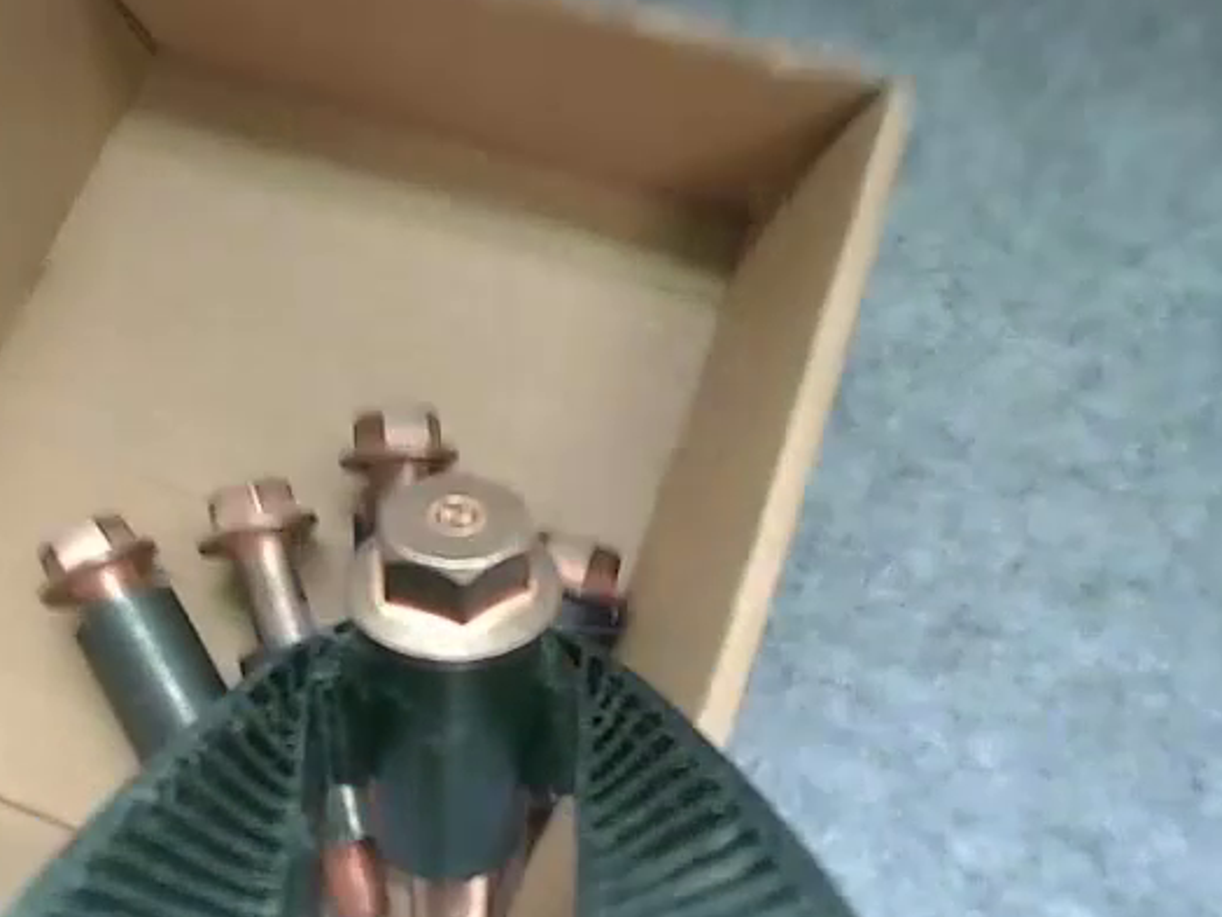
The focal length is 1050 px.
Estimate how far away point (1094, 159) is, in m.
0.202
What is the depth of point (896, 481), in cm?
18.9
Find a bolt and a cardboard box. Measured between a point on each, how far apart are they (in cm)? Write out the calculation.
Bolt: at (262, 523), depth: about 17.4 cm
Cardboard box: at (190, 185), depth: about 21.2 cm
Difference across the image: about 7.0 cm
Depth difference = 21.2 - 17.4 = 3.8 cm
Distance = sqrt(difference across the image^2 + depth difference^2) = sqrt(7.0^2 + 3.8^2) = 8.0 cm
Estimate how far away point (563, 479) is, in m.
0.193
